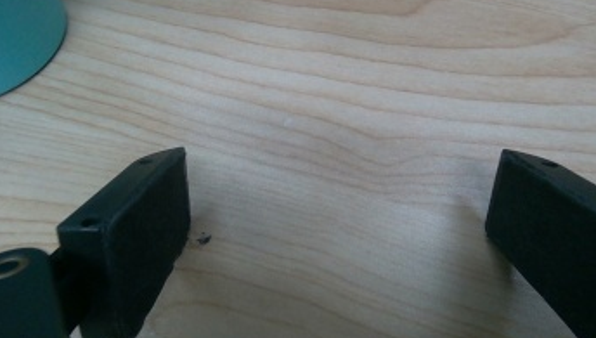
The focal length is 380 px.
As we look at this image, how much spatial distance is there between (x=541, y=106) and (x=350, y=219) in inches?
2.90

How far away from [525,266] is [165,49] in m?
0.125

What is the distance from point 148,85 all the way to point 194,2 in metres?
0.041

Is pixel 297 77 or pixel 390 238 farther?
pixel 297 77

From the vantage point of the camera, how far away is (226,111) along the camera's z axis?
120 millimetres

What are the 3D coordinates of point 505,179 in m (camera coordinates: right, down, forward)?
(0.046, 0.002, 0.083)

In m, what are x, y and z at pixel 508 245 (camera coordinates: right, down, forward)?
(0.048, 0.017, 0.085)

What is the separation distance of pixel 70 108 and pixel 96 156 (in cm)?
2.2

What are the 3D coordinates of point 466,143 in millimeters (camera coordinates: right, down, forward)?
(51, -8, 114)

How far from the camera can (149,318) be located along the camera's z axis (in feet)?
0.311

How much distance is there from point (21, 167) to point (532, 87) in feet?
0.534

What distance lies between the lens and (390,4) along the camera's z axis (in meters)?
0.139

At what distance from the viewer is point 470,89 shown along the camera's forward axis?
12.2 cm

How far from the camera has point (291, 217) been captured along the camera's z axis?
10.5cm

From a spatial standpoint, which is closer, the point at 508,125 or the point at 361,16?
the point at 508,125

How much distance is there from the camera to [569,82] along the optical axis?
123 millimetres

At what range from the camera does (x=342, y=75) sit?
4.94 inches

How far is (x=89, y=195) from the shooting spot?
108mm

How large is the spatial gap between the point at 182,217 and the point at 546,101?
117 mm

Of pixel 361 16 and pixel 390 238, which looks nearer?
pixel 390 238

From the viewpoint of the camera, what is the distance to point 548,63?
127 millimetres
